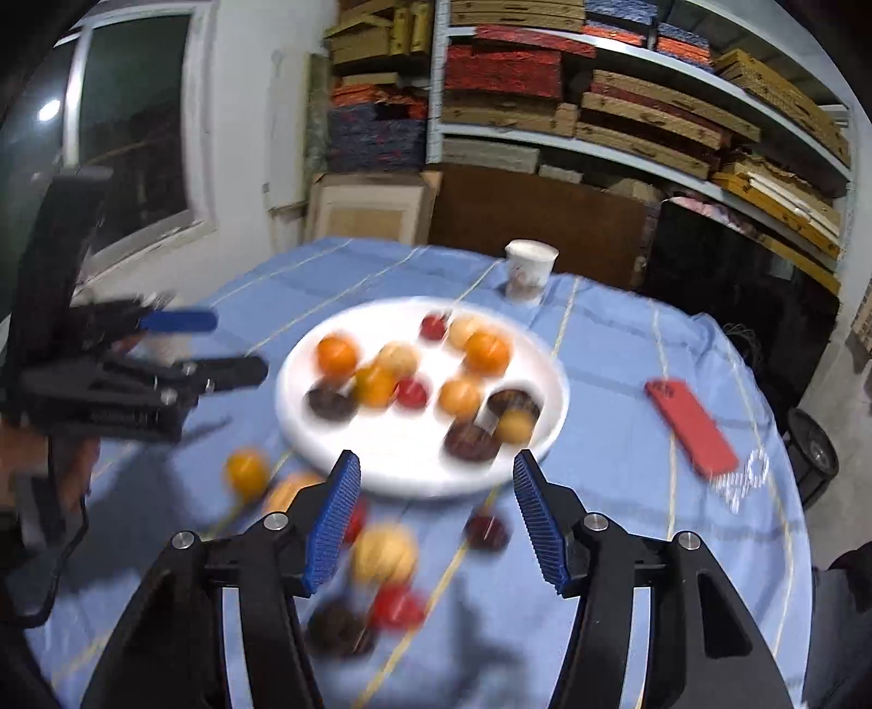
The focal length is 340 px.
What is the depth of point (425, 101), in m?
1.259
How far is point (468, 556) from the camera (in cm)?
19.8
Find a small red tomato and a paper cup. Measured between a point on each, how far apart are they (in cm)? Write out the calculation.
Small red tomato: pixel (398, 609), depth ≈ 14.8 cm
Paper cup: pixel (531, 259), depth ≈ 43.0 cm
Gap across the image ≈ 31.9 cm
Depth gap = 43.0 - 14.8 = 28.2 cm
Total distance = sqrt(gap across the image^2 + depth gap^2) = sqrt(31.9^2 + 28.2^2) = 42.6 cm
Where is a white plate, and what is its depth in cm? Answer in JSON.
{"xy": [398, 446], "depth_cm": 25.8}
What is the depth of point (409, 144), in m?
1.240
